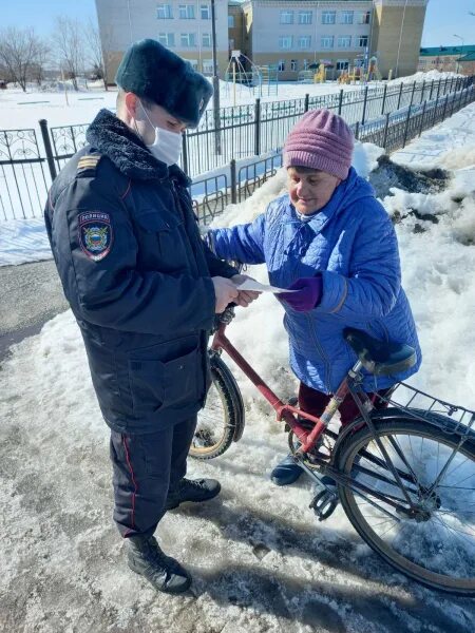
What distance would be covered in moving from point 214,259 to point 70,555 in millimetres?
1677

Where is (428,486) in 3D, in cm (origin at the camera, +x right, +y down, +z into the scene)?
(93, 83, 213)

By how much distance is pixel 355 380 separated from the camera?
198 cm

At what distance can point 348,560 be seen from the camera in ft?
7.14

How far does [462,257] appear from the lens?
4.12 metres

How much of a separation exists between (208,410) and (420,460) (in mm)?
1348

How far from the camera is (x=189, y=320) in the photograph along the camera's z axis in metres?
1.56

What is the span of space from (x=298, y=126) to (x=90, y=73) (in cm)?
6129

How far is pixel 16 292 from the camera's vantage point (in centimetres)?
521

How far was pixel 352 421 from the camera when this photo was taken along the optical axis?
204 centimetres

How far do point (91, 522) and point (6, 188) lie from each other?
935cm

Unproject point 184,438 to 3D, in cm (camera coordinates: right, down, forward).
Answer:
(-26, 60, 215)

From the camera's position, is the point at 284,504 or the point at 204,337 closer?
the point at 204,337

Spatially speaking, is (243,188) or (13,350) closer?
(13,350)

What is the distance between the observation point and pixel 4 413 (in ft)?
10.6

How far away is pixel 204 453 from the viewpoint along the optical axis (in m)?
2.78

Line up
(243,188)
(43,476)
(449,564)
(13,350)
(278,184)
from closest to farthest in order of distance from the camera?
(449,564) → (43,476) → (13,350) → (278,184) → (243,188)

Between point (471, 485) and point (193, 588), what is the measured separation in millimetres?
1561

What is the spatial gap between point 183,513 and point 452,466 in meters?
1.53

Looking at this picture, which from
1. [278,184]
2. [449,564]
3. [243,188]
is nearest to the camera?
[449,564]

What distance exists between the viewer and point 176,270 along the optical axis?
161 centimetres

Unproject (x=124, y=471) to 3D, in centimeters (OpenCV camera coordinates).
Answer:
(-50, 67, 190)

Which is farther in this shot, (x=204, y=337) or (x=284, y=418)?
(x=284, y=418)
